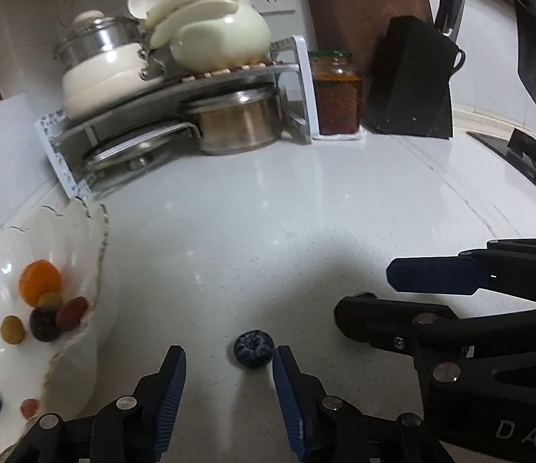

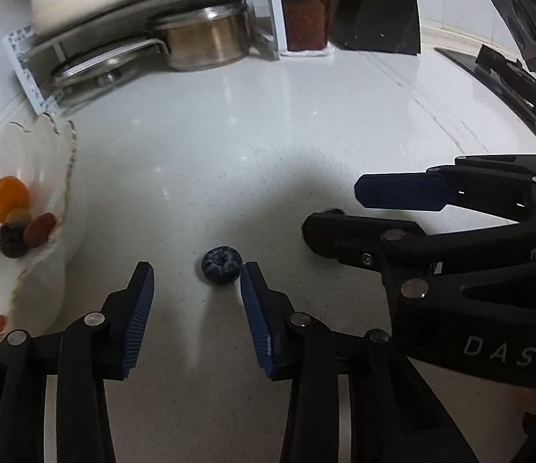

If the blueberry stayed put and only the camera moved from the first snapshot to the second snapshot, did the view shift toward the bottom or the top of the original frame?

The bottom.

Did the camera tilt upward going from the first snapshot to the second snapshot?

No.

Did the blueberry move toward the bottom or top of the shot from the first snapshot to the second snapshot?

Top.

